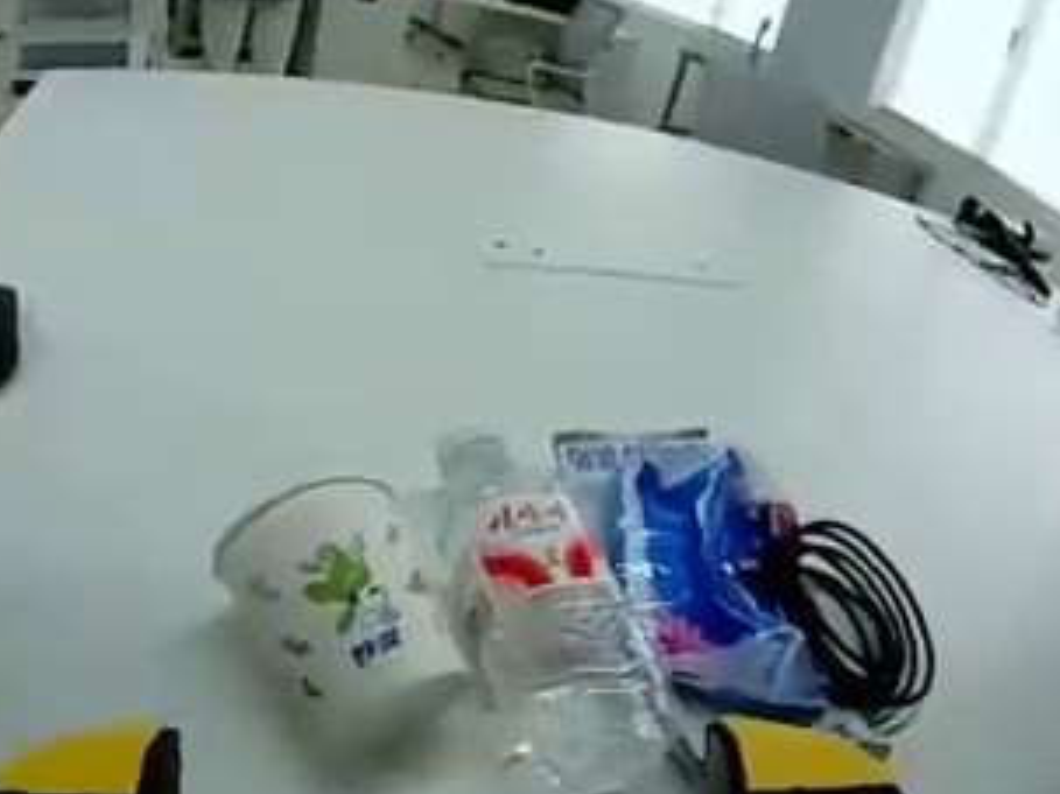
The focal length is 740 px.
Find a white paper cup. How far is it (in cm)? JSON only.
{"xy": [323, 571], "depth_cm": 23.5}
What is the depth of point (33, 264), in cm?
45.1
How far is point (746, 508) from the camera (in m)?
0.362
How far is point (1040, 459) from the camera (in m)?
0.571
